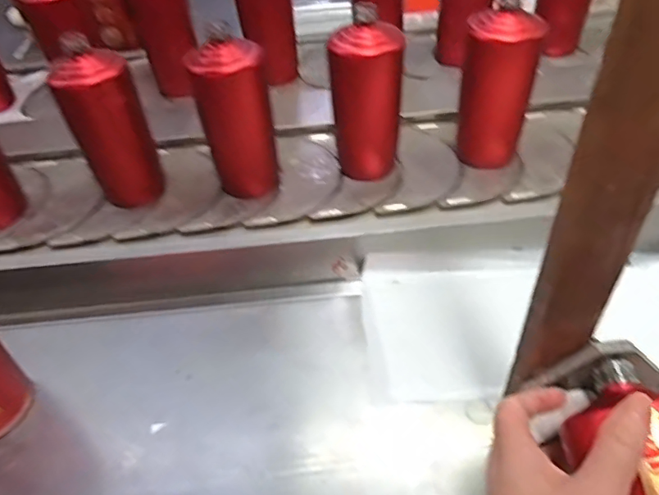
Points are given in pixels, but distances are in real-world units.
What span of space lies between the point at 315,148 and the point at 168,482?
0.439 metres

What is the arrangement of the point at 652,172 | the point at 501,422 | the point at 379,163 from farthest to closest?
the point at 379,163 > the point at 501,422 > the point at 652,172

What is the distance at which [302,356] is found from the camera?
0.508 m

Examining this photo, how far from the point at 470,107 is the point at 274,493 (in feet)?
1.561

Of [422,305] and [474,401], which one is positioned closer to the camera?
[474,401]

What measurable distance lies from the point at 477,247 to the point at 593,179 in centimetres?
33.9

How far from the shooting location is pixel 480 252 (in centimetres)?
58.3

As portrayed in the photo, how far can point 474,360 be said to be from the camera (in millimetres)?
482

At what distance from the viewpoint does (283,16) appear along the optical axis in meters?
0.750

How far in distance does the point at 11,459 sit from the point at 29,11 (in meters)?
0.634

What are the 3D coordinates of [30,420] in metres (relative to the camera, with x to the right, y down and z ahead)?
(-0.270, 0.157, 0.469)

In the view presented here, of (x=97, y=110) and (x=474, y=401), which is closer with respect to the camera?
(x=474, y=401)

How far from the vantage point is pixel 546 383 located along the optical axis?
34.6cm

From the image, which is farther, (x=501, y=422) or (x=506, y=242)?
(x=506, y=242)

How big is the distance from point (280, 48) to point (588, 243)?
626mm

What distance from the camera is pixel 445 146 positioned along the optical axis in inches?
26.77

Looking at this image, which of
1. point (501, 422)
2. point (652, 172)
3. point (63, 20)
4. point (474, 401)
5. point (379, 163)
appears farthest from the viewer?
point (63, 20)

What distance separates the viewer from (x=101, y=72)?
0.545m

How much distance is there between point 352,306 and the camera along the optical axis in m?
0.546

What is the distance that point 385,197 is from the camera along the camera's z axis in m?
0.612

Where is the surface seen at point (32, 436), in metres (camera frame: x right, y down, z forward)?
(-0.262, 0.167, 0.458)

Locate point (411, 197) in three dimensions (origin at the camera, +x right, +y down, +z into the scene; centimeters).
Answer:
(9.7, -5.9, 61.2)

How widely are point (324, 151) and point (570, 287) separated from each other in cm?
44.8
